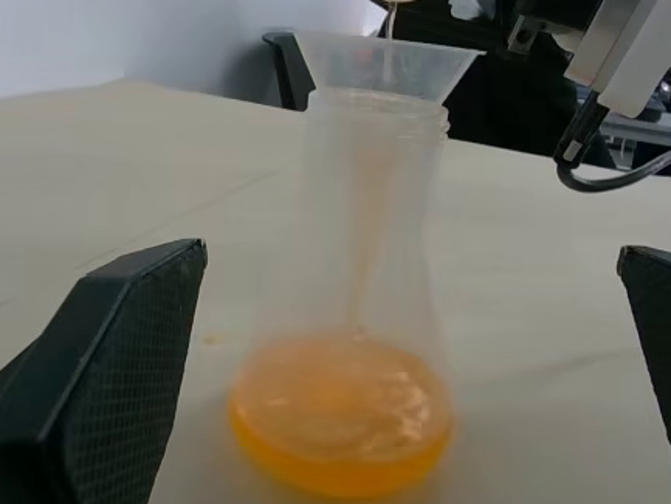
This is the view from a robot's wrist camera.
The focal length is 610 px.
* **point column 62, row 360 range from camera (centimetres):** 6
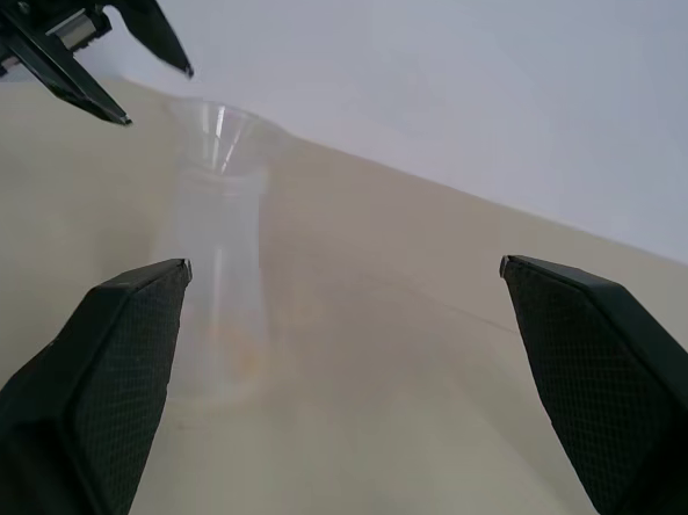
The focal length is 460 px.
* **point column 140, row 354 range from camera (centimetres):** 7
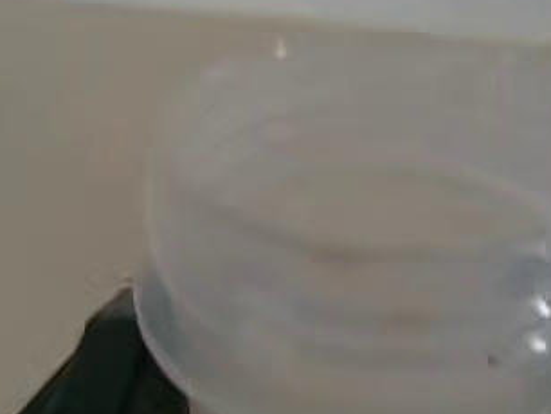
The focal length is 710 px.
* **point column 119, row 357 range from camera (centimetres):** 7
